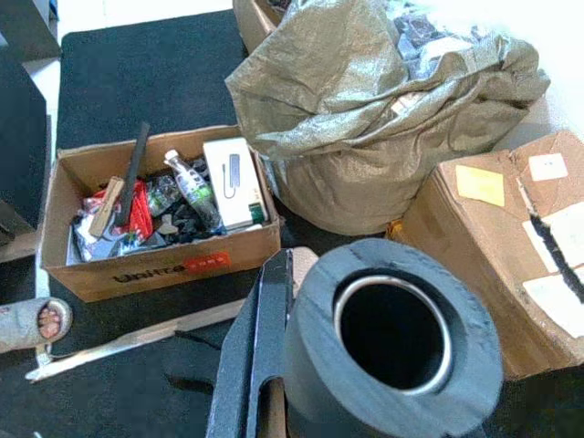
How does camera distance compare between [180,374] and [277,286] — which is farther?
[180,374]

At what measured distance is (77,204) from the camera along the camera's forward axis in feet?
2.95

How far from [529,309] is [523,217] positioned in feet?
0.60

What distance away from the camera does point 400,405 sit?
0.06m

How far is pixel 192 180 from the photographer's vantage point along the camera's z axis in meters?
0.87

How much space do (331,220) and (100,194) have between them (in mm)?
568

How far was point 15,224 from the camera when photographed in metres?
0.89

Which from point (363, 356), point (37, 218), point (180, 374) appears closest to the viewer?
point (363, 356)

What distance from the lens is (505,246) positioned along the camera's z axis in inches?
24.59

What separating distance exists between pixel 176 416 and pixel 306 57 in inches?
29.24

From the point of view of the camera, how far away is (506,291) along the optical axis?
58.8 centimetres

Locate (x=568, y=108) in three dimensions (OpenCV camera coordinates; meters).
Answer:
(0.540, -0.206, 0.716)

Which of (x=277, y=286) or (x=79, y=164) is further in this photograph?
(x=79, y=164)

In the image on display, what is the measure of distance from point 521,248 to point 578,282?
11.3 centimetres

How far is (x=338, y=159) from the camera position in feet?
2.33

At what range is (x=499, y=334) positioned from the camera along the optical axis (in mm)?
637

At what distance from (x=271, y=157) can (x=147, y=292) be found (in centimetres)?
44.9

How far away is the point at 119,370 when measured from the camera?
77.1 cm

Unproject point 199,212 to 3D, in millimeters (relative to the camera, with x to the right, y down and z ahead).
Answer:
(-226, -3, 883)

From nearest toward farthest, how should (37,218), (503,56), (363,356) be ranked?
(363,356) < (503,56) < (37,218)

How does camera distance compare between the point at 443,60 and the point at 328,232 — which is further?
the point at 328,232

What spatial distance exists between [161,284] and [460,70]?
75.7cm

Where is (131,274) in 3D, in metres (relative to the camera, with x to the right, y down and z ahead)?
(-0.341, 0.129, 0.770)
